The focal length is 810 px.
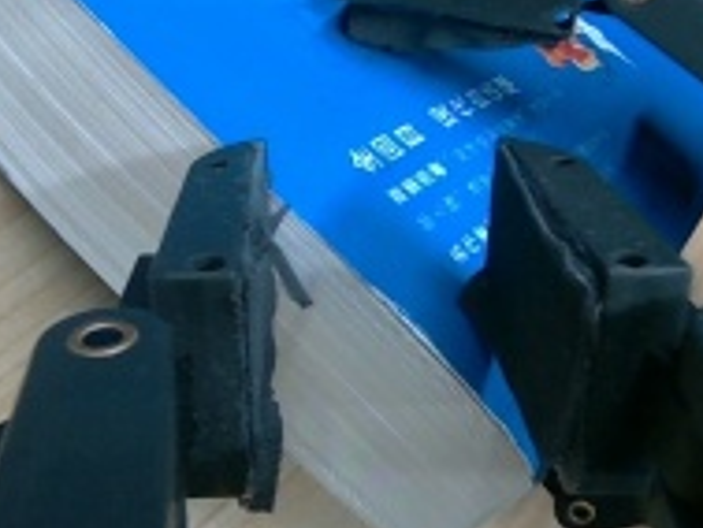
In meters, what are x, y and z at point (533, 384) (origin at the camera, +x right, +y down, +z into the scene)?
(0.021, 0.014, 0.096)

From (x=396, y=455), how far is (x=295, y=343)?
2.5 cm

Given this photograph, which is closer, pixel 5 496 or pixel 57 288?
pixel 5 496

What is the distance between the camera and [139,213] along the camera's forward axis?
0.14 m

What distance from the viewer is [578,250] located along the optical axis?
0.08 meters

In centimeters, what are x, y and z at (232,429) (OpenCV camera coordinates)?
(-1.2, 1.7, 8.3)

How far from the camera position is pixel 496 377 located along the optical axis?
0.437 feet

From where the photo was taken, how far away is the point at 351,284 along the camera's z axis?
0.13m

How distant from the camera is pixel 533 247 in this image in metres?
0.09

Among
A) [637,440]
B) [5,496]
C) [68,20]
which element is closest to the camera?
[5,496]

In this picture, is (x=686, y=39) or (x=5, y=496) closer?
(x=5, y=496)

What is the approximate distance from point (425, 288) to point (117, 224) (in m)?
0.05

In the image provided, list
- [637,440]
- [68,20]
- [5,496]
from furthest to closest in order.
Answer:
[68,20] → [637,440] → [5,496]

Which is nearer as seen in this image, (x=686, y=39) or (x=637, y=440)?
(x=637, y=440)

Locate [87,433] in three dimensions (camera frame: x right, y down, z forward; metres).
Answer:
(-0.020, 0.013, 0.062)

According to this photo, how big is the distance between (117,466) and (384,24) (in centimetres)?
12.1

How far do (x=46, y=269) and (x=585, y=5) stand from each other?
0.11 m

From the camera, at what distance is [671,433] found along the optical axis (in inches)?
3.14

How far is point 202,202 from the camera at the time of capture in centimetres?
9.2

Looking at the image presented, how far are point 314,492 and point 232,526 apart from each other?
0.02 meters

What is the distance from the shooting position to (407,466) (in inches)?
5.45

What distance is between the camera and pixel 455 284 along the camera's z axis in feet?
0.45
